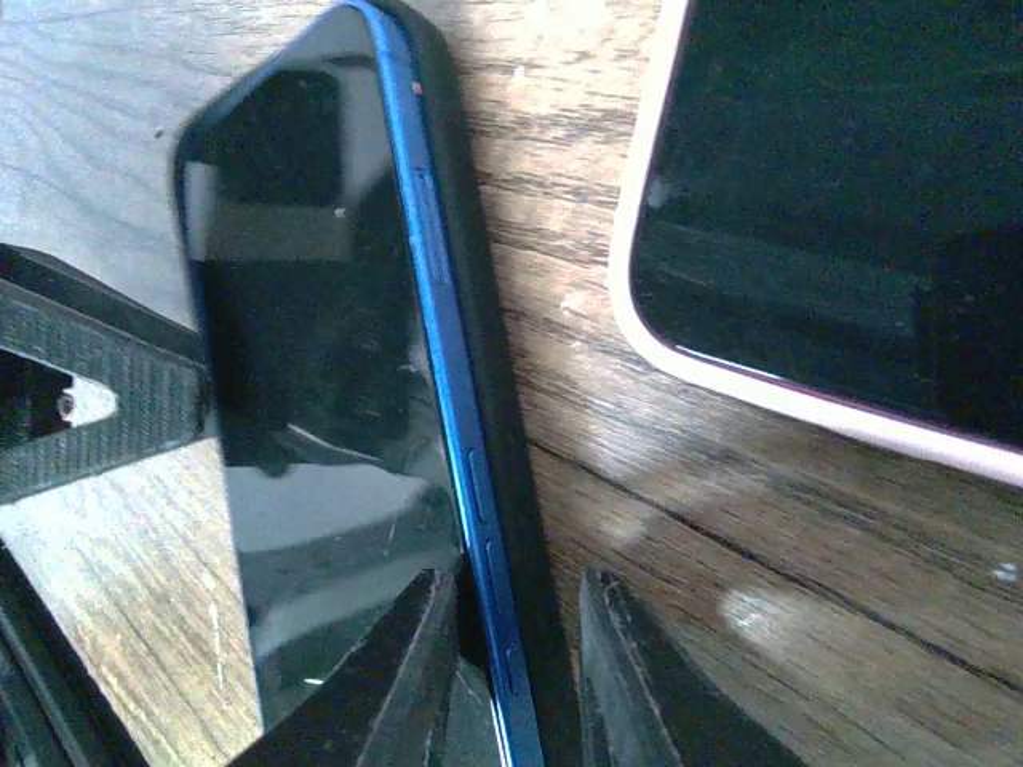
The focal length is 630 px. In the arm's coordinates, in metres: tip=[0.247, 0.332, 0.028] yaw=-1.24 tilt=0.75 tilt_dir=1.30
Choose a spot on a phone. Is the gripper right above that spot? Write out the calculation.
Phone: at (331, 214)
Spot straight below the gripper: (526, 604)
Error right in the picture ≈ -0.036 m
Error up in the picture ≈ 0.064 m
Picture right, in the arm's axes = (cos(yaw), sin(yaw)) = (cos(-1.24), sin(-1.24)) = (0.325, -0.946)
Picture up, in the arm's axes = (-sin(yaw), cos(yaw)) = (0.946, 0.325)
Move = error right × picture right + error up × picture up = -0.036 × (0.325, -0.946) + 0.064 × (0.946, 0.325) = (0.049, 0.055) m
Goal = tip + move = (0.247, 0.332) + (0.049, 0.055) = (0.296, 0.387) m
Distance to move = √(0.049² + 0.055²) = 0.074 m
Lined up (within 0.02 m)? 0.074 ≥ 0.02, so no
